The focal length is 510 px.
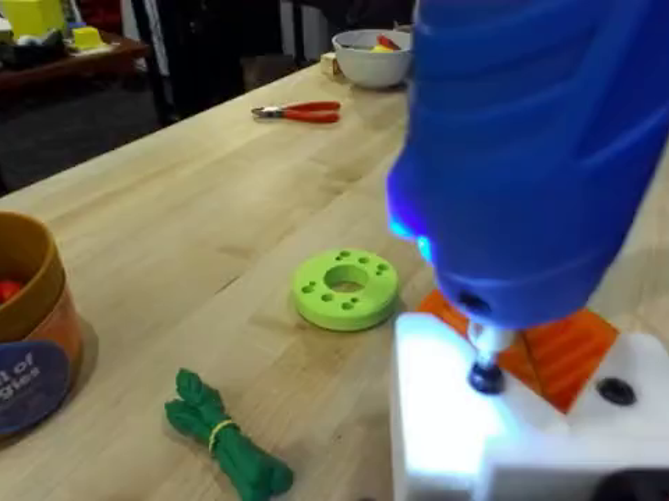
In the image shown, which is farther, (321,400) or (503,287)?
(321,400)

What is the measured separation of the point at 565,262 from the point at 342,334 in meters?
0.321

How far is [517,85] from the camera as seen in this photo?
74 mm

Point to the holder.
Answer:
(542,404)

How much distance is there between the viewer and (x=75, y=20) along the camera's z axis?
1.590 m

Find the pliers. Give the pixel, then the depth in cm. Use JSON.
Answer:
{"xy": [296, 113], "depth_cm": 76.5}

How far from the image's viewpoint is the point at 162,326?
41.4cm

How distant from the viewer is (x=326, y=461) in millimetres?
311

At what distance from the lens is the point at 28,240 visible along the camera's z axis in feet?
1.215

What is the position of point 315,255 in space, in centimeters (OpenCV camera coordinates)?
(-1.7, 0.5, 48.7)

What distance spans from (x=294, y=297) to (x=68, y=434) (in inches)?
6.95

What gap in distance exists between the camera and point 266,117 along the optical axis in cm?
77.8

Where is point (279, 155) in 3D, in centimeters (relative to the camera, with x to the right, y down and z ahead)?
(-7.0, -12.4, 66.9)

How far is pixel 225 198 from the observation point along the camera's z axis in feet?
1.898

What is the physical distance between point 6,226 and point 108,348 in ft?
0.363

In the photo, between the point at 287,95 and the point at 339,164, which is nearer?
the point at 339,164

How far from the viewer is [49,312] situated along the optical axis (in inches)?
12.57

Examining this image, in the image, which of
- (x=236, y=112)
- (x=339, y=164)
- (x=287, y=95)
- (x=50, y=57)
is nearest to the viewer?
(x=339, y=164)

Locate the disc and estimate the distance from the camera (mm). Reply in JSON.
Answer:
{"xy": [346, 290], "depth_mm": 438}

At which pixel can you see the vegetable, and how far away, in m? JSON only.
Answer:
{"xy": [227, 434], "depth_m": 0.301}

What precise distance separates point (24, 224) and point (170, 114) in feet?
9.009
